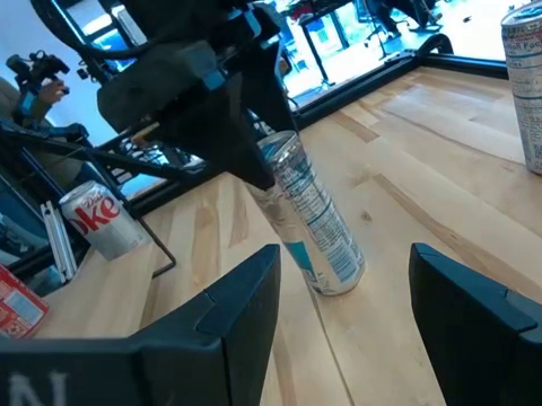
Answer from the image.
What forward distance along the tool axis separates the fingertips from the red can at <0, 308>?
21 centimeters
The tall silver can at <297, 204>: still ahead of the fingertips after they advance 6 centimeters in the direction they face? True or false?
True
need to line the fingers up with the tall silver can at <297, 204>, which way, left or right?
Left
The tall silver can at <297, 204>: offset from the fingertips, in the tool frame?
Left by 3 centimeters, down by 3 centimeters and forward by 14 centimeters
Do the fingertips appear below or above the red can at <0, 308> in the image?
Above
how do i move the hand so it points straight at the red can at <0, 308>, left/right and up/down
Left by 33 centimeters and down by 17 centimeters
